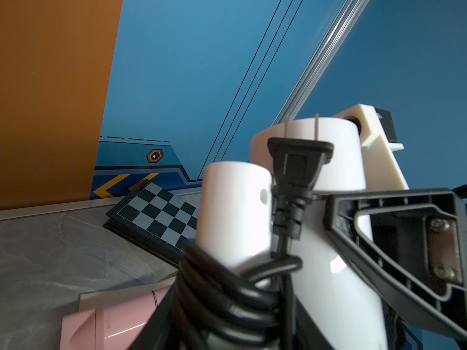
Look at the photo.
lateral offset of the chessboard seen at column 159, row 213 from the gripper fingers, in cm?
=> left by 17.7
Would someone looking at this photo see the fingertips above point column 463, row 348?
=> yes
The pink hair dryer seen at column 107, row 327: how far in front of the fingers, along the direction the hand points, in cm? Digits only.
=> 9.2
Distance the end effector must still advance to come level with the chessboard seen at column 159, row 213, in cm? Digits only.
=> 33.7
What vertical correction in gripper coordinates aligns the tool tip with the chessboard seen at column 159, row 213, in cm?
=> down by 21.2
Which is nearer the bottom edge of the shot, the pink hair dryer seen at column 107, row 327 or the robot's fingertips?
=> the pink hair dryer seen at column 107, row 327
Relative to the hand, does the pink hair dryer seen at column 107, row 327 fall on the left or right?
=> left
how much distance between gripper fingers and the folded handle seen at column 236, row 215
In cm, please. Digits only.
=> 4.3
